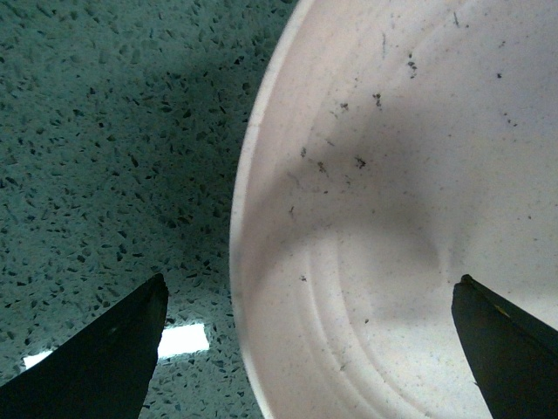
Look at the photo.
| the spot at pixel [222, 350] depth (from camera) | 115 mm |
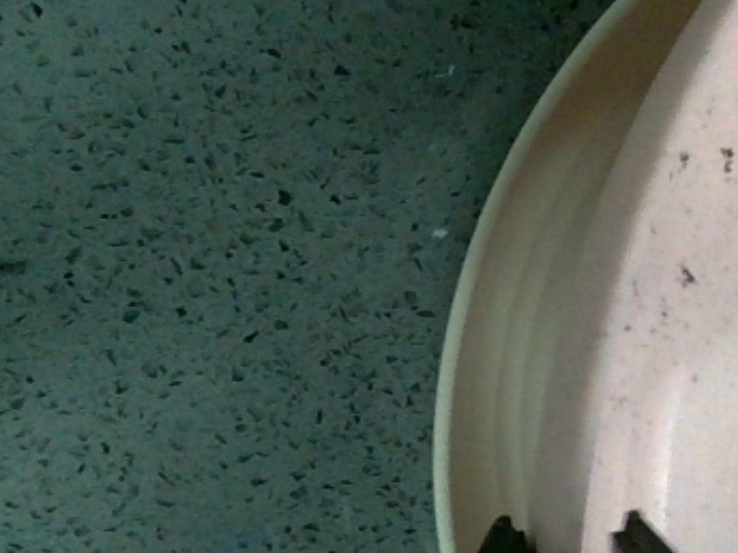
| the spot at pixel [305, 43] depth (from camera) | 168 mm |
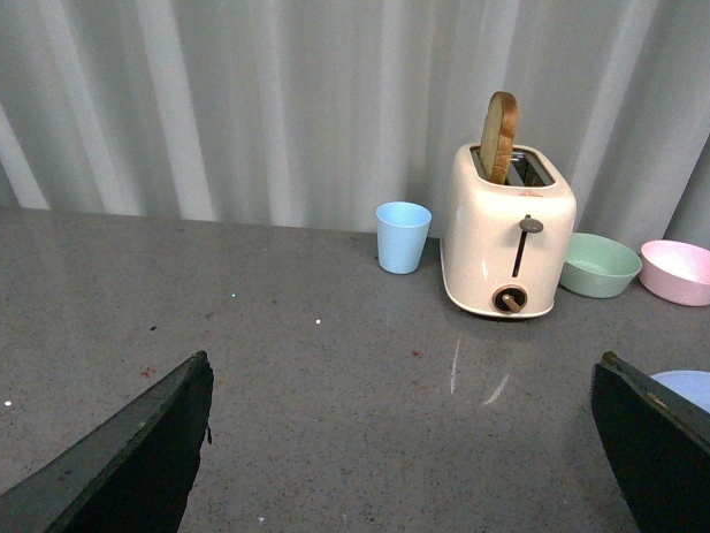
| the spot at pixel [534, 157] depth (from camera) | 649 mm |
